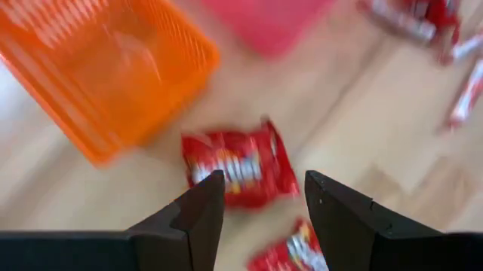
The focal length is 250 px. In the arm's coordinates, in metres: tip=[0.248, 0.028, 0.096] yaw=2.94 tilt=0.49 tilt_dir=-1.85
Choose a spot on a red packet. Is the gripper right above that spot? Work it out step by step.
Red packet: at (238, 163)
Where the gripper would land: (252, 177)
Gap right in the picture ≈ -0.011 m
Gap up in the picture ≈ 0.011 m
Picture right, in the arm's axes = (cos(yaw), sin(yaw)) = (cos(2.94), sin(2.94)) = (-0.980, 0.200)
Picture up, in the arm's axes = (-sin(yaw), cos(yaw)) = (-0.200, -0.980)
Move = gap right × picture right + gap up × picture up = -0.011 × (-0.980, 0.200) + 0.011 × (-0.200, -0.980) = (0.009, -0.013) m
New position = tip + move = (0.248, 0.028) + (0.009, -0.013) = (0.257, 0.015) m
Length of the move = √(0.009² + (-0.013)²) = 0.016 m
Lined up (within 0.02 m)? 0.016 < 0.02, so yes
